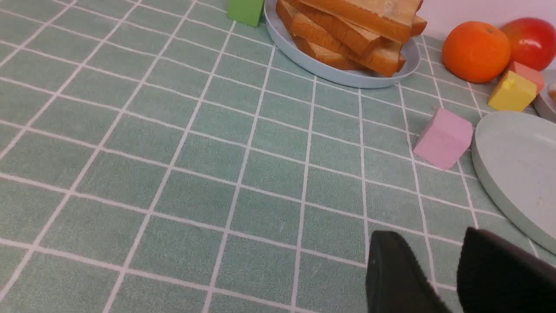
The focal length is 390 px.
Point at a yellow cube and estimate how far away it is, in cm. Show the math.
Location: (514, 94)
Endpoints: (497, 85), (528, 104)
Span in the image = √((528 − 497)² + (104 − 85)²) = 36 px
True span ≈ 4.0 cm
Depth = focal length × true span / span in the image = 390 × 4.0 / 36 = 43.3 cm
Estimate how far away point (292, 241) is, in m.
0.26
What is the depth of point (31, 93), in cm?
28.3
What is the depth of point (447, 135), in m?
0.34
